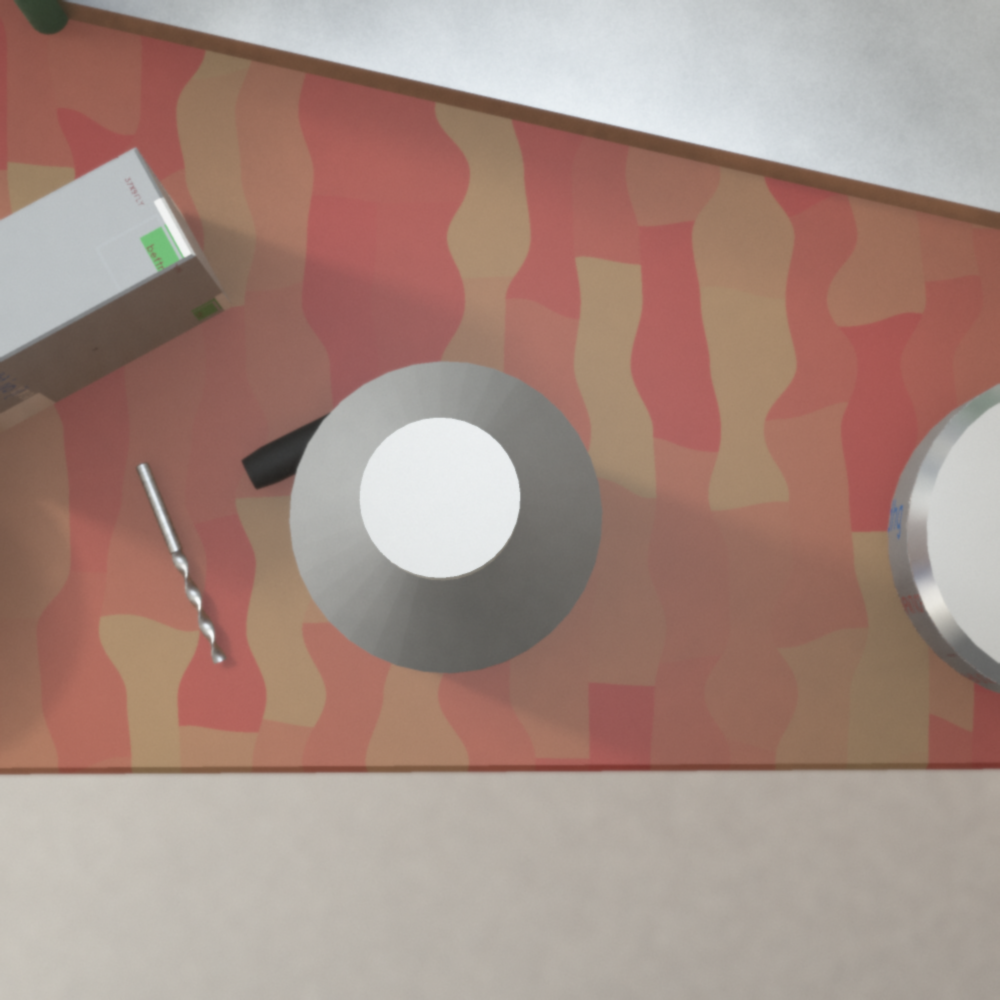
Input: I need to know which is nearer the camera, the bottle seen at (x=446, y=517) or point (x=910, y=968).
Output: The bottle seen at (x=446, y=517)
Input: please estimate depth for point (x=481, y=576)
Round it.
Output: 41 centimetres
Input: Find the distance between point (x=614, y=674) and the camera. Round it.
Output: 55 centimetres
